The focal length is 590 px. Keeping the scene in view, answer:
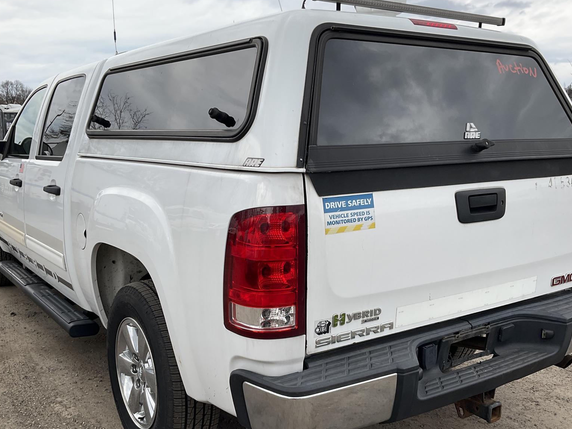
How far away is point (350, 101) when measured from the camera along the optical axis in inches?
96.2

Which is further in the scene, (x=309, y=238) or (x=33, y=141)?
(x=33, y=141)

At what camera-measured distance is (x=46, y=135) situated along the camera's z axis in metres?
4.31

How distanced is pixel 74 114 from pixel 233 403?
2.37 metres

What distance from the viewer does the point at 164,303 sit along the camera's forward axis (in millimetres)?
2581

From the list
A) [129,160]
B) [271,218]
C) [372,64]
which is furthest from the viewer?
[129,160]

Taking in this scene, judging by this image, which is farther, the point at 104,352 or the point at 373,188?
the point at 104,352

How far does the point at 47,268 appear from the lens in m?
4.26

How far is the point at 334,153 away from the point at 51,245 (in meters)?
2.51

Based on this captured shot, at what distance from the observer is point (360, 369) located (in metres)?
2.25

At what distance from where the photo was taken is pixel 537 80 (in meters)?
3.14

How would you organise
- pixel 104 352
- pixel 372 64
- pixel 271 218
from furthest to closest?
pixel 104 352 → pixel 372 64 → pixel 271 218

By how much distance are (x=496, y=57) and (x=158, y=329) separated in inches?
83.9

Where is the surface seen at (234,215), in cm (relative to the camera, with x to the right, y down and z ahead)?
(-19, 1, 221)

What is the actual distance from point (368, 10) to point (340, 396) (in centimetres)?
184

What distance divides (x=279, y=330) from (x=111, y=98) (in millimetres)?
1973

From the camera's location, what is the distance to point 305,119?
2.26 meters

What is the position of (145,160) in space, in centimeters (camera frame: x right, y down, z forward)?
(-68, -26, 290)

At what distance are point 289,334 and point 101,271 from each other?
1.65 m

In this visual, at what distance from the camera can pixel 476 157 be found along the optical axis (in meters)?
2.64

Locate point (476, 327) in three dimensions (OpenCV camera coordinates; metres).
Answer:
(0.87, 0.52, 2.66)

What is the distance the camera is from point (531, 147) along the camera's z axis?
9.41 feet

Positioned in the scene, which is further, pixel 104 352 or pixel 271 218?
pixel 104 352
